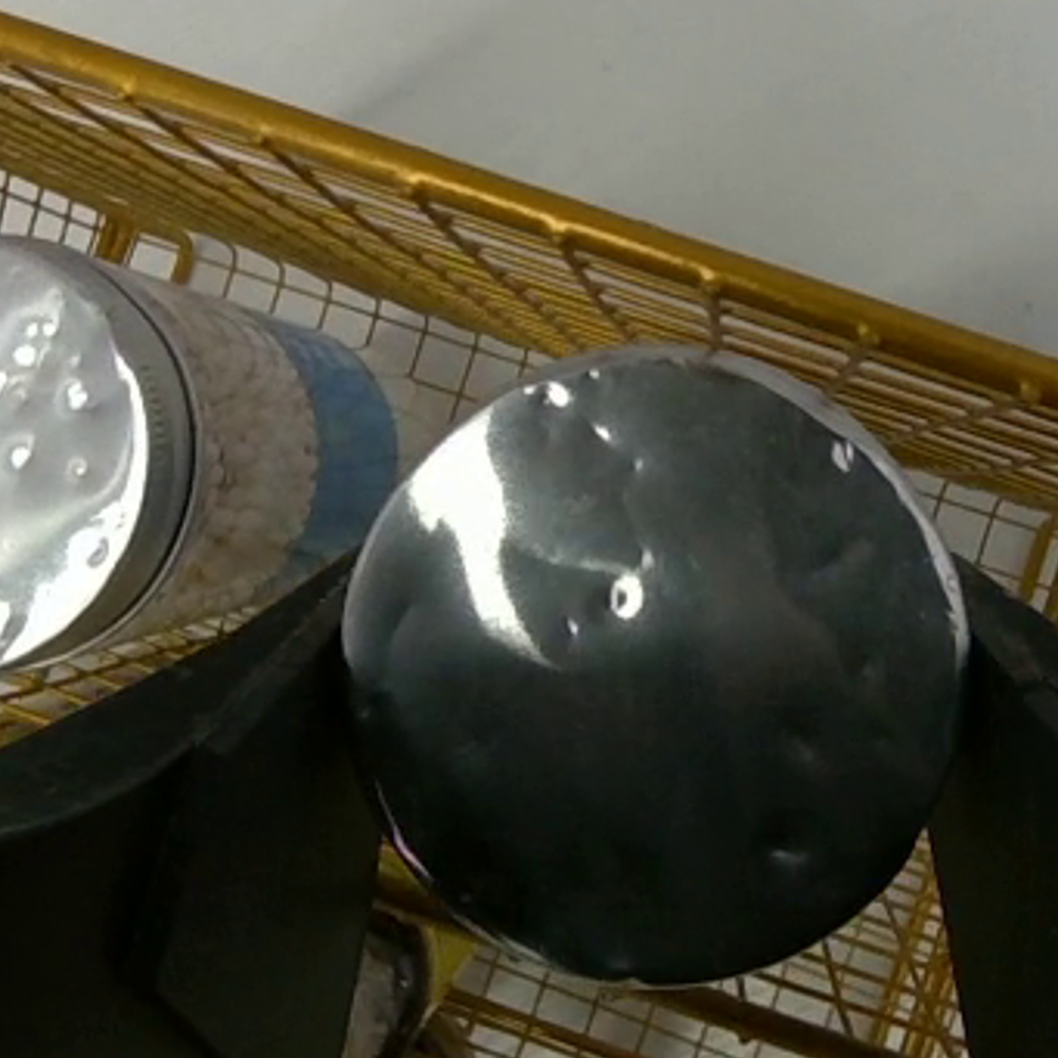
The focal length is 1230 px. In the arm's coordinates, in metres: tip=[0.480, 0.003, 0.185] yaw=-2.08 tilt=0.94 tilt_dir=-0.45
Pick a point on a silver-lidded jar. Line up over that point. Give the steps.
Silver-lidded jar: at (653, 594)
Where the gripper would land: (653, 572)
Offset right in the picture ≈ 0.004 m
Offset up in the picture ≈ 0.001 m
Picture right, in the arm's axes = (cos(yaw), sin(yaw)) = (cos(-2.08), sin(-2.08)) = (-0.487, -0.873)
Picture up, in the arm's axes = (-sin(yaw), cos(yaw)) = (0.873, -0.487)
Move = offset right × picture right + offset up × picture up = 0.004 × (-0.487, -0.873) + 0.001 × (0.873, -0.487) = (-0.001, -0.004) m
New position = tip + move = (0.480, 0.003) + (-0.001, -0.004) = (0.479, -0.001) m
Distance to move = √((-0.001)² + (-0.004)²) = 0.004 m
Lined up before the move (within 0.02 m)? 0.004 < 0.02, so yes
